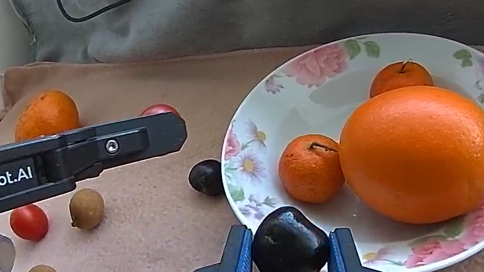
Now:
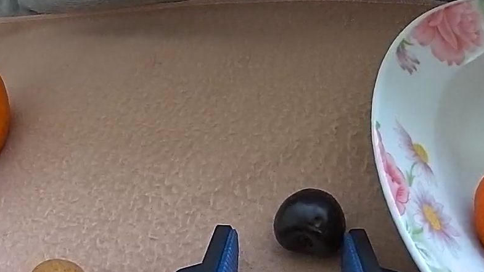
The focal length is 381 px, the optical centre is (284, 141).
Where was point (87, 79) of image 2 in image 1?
[126, 105]
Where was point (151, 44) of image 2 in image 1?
[164, 84]
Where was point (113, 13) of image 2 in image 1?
[146, 64]
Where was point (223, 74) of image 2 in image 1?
[196, 102]
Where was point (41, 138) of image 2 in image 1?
hidden
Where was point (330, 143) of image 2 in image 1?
hidden
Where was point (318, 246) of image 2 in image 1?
[204, 184]
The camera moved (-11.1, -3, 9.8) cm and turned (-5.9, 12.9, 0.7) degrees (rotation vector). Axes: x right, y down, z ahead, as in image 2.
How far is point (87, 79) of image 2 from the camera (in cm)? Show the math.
In image 1: (126, 105)
Lens distortion: too large to triangulate
Depth ~ 19.8 cm
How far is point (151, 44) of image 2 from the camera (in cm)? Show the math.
In image 1: (164, 84)
Lens distortion: too large to triangulate
Depth ~ 20.7 cm
